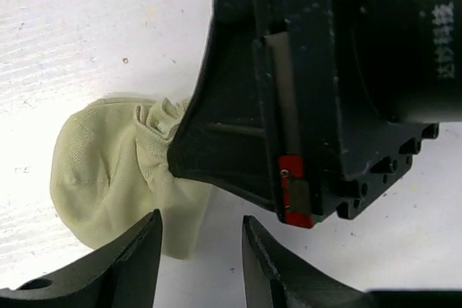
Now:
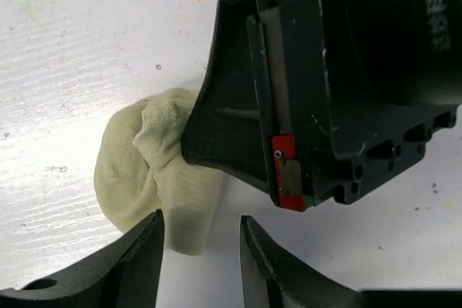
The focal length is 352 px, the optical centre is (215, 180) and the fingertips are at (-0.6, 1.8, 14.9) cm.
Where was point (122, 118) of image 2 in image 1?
[83, 121]
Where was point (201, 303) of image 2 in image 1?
[183, 302]
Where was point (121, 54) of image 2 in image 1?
[85, 47]
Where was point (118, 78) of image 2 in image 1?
[83, 72]
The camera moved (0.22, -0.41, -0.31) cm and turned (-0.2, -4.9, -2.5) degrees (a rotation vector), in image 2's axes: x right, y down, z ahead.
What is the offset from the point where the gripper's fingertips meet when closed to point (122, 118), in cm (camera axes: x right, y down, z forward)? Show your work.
In image 1: (83, 121)
Lens distortion: small
Corrected for the turn = (83, 121) rotated by (0.2, 4.9, 2.5) degrees = (119, 116)
Disparity in x = 119 − 122 = -3 px, too small to triangulate
Depth by eye ≈ 17.2 cm
Right of the camera = (x − centre x) × depth ÷ focal length = (122 − 215) × 17.2 ÷ 352 = -4.5 cm
Down from the camera = (y − centre y) × depth ÷ focal length = (118 − 180) × 17.2 ÷ 352 = -3.0 cm
From the fingertips = (right, down, depth) − fingertips = (-4.5, -3.0, 17.2) − (-0.6, 1.8, 14.9) = (-3.9, -4.8, 2.3) cm
Would closing now pinch that exact spot? no
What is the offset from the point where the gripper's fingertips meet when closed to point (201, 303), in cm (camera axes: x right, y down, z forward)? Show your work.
In image 1: (183, 302)
Lens distortion: small
Corrected for the turn = (183, 302) rotated by (0.2, 4.9, 2.5) degrees = (208, 299)
Disparity in x = 208 − 201 = 7 px, too small to triangulate
Depth by eye ≈ 19.5 cm
Right of the camera = (x − centre x) × depth ÷ focal length = (201 − 215) × 19.5 ÷ 352 = -0.8 cm
Down from the camera = (y − centre y) × depth ÷ focal length = (303 − 180) × 19.5 ÷ 352 = 6.8 cm
From the fingertips = (right, down, depth) − fingertips = (-0.8, 6.8, 19.5) − (-0.6, 1.8, 14.9) = (-0.2, 5.0, 4.6) cm
Would closing now pinch that exact spot? no
